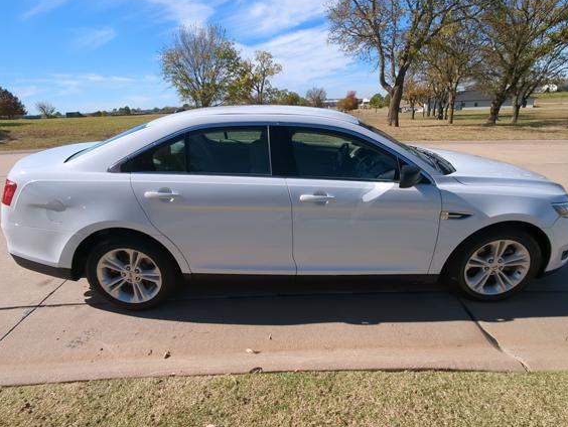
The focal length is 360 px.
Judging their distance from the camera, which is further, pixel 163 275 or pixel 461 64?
pixel 461 64

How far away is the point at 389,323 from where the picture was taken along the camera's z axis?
2.88 meters

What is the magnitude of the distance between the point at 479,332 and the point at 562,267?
4.24 ft

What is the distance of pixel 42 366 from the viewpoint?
98.8 inches

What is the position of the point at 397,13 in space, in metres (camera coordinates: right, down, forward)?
(6.89, -12.17, 21.57)

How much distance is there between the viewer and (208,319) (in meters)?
2.98

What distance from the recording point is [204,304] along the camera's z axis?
319cm

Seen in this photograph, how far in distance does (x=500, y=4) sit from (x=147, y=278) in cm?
2639

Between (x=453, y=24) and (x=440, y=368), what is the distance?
25.1 m

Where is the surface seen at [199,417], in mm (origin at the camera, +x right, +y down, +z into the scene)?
(-465, 1125, 2032)

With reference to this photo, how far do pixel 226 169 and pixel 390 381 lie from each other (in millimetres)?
1861

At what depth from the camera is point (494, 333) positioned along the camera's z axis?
2764 millimetres

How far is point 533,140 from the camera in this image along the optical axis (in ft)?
47.7

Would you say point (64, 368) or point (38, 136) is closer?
point (64, 368)

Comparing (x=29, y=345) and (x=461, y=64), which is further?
(x=461, y=64)

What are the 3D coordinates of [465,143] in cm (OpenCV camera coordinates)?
(715, -276, 1408)

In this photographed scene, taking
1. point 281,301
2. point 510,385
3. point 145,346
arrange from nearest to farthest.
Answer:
point 510,385
point 145,346
point 281,301

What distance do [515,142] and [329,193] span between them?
14902 mm

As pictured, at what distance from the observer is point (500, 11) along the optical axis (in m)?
21.7

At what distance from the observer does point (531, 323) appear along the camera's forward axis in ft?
9.46

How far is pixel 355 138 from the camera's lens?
285 cm

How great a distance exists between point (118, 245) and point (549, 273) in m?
3.59

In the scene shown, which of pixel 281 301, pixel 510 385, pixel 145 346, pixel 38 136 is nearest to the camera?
pixel 510 385
